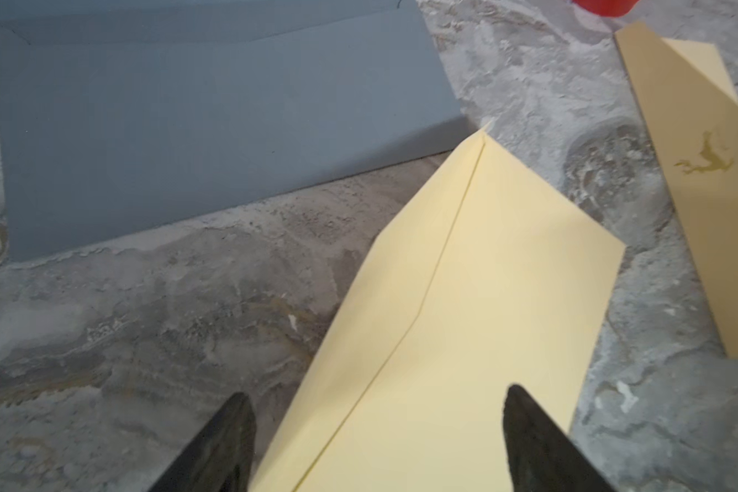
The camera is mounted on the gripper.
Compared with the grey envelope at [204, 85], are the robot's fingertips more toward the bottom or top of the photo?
Bottom.
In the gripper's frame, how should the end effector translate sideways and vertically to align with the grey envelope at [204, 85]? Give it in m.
0.087 metres to the left, then 0.049 metres up.
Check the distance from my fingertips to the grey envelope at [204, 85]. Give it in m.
About 0.161 metres.
